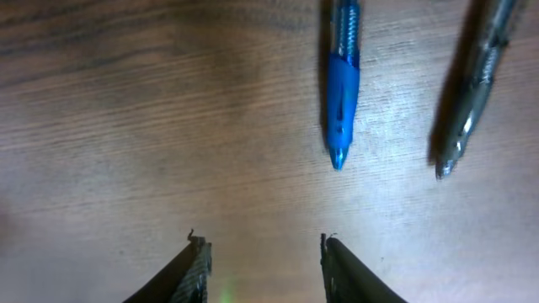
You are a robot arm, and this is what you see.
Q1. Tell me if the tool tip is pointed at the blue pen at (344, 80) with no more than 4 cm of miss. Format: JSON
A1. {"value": false}

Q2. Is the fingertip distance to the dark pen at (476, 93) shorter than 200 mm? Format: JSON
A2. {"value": true}

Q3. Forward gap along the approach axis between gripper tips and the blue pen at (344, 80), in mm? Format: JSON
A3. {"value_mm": 29}

